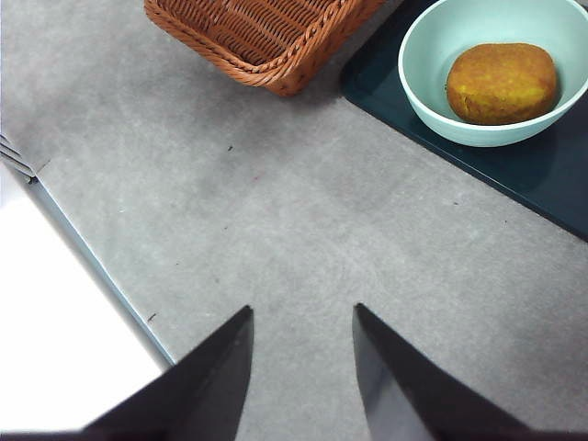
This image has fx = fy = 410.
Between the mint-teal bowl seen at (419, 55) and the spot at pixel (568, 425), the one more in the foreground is the spot at pixel (568, 425).
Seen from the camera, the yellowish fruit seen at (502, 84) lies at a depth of 0.267 m.
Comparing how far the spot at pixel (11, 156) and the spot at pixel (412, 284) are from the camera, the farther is the spot at pixel (11, 156).
